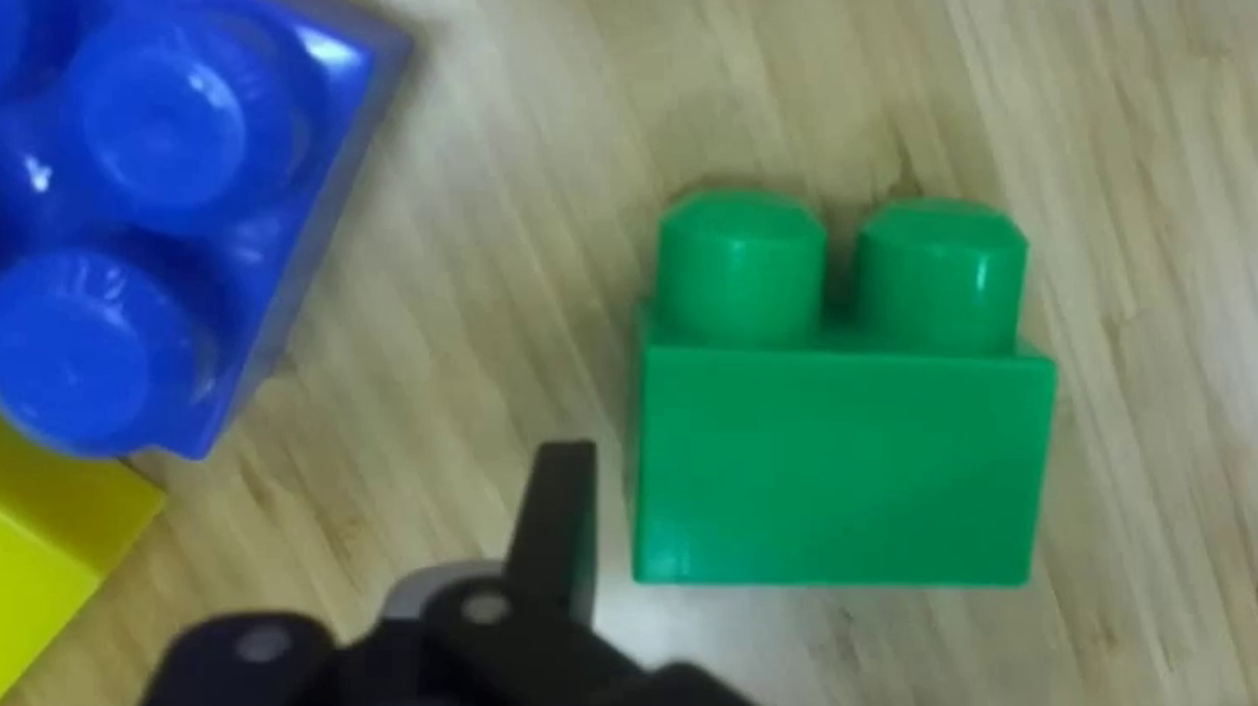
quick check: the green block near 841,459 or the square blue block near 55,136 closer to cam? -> The square blue block
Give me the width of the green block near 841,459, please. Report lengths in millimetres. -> 62 mm
